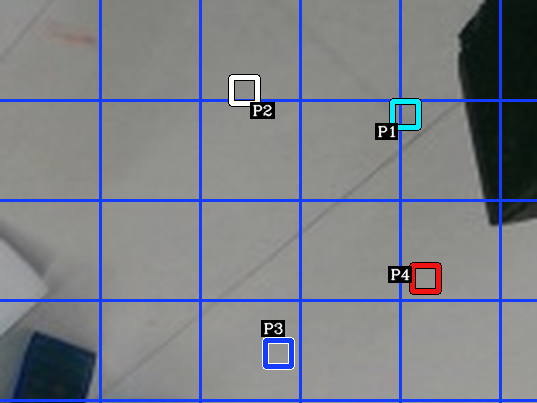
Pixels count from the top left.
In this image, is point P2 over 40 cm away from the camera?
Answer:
No
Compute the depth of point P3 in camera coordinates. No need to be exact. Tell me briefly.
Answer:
Roughly 23 cm from the viewpoint.
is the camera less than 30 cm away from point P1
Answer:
Yes
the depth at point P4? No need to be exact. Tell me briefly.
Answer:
Depth: 22 cm.
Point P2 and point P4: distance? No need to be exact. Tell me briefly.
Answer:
Straight line: 8 cm.
